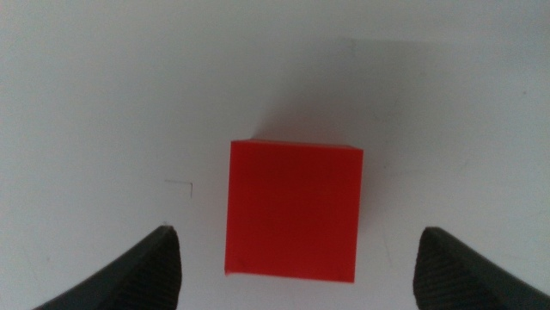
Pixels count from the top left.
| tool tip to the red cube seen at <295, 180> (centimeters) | 3.3 |
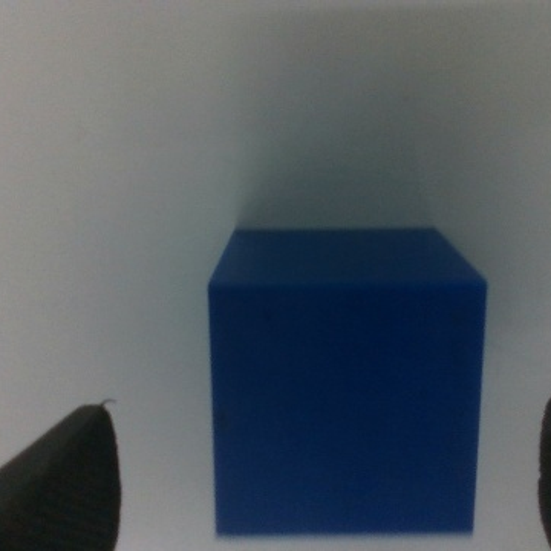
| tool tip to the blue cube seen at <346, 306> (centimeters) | 3.3 |
